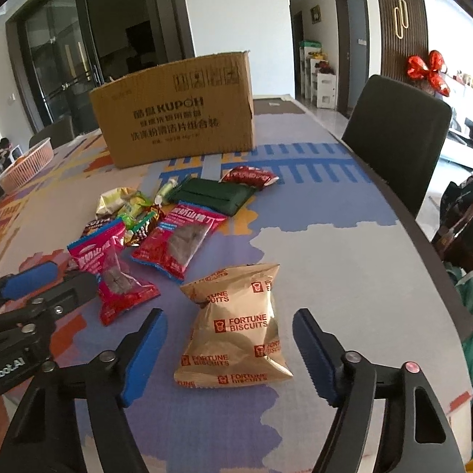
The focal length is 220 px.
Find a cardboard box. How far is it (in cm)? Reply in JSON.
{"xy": [175, 116], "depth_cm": 26.1}
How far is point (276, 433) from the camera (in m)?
0.09
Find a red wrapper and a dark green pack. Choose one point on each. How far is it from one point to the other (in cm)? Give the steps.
Red wrapper: at (250, 177), depth ≈ 23.2 cm
Dark green pack: at (211, 194), depth ≈ 22.8 cm
Offset in the image plane ≈ 4.5 cm
Depth offset = 23.2 − 22.8 = 0.4 cm
Straight-line distance = √(offset in the image plane² + depth offset²) = √(4.5² + 0.4²) = 4.5 cm
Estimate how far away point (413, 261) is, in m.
0.16
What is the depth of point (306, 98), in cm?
313.7
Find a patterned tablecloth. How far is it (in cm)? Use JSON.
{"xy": [318, 226], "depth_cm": 19.8}
